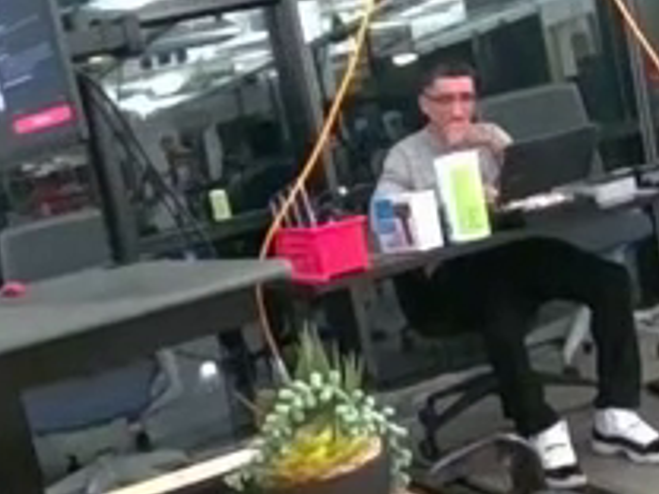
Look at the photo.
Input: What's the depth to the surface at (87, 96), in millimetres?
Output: 1227mm
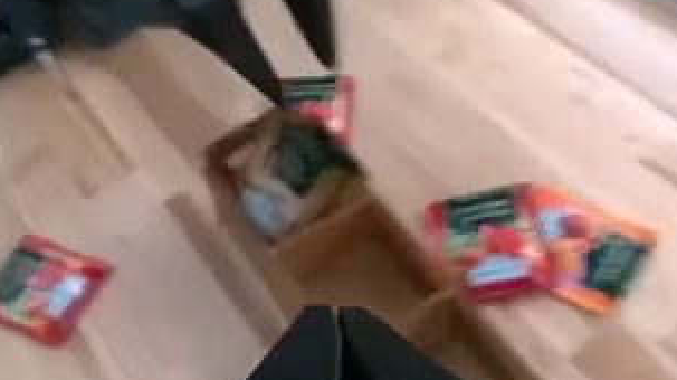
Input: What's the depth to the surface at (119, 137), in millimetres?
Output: 552mm
